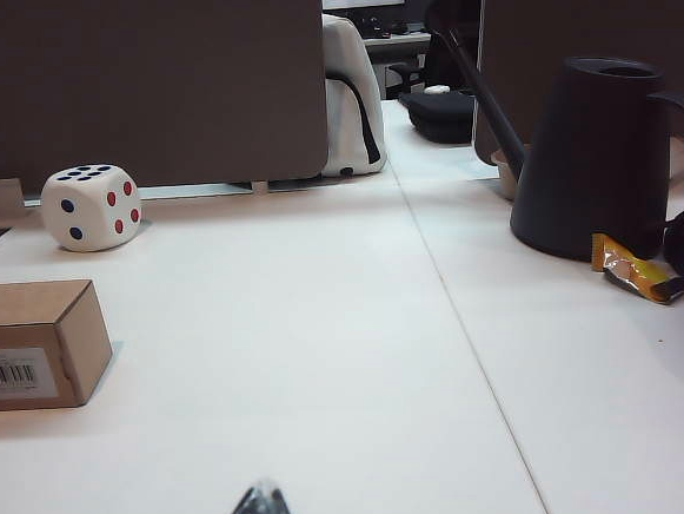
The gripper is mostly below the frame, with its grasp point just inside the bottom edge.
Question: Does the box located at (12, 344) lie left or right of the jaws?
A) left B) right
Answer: A

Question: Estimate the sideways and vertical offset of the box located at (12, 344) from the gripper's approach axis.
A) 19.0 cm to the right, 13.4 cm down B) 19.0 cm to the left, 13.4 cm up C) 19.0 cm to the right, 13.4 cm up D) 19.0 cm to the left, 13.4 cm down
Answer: D

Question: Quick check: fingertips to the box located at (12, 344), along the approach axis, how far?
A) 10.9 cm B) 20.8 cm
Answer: B

